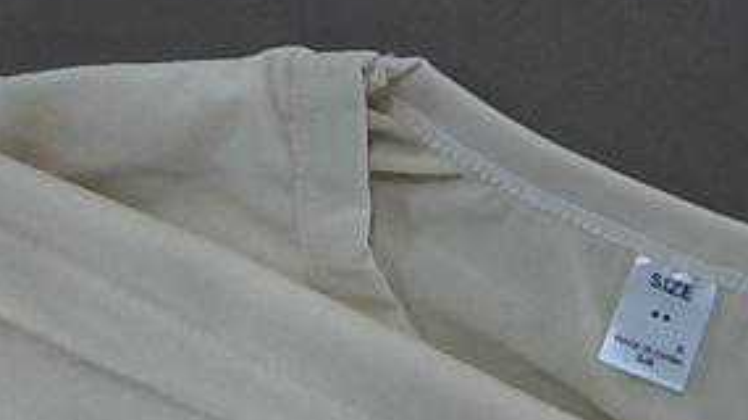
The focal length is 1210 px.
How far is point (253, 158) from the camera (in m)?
0.29
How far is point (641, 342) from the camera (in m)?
0.28
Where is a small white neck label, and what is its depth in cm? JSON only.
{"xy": [652, 337], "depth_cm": 28.1}
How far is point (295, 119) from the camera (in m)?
0.29
